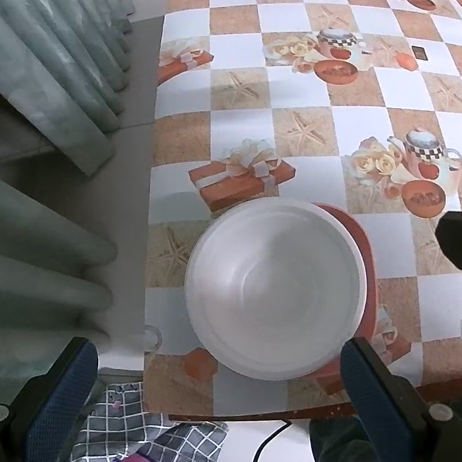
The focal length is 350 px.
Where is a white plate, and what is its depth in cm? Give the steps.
Location: (274, 275)
Endpoints: (275, 197), (275, 379)
Span in the image = 379 − 197 = 182 px
Physical span ≈ 14.3 cm
Distance = focal length × physical span ÷ span in the image = 350 × 14.3 ÷ 182 = 27.5 cm
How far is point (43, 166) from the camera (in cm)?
105.7
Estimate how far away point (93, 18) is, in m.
0.862
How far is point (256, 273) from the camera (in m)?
0.286
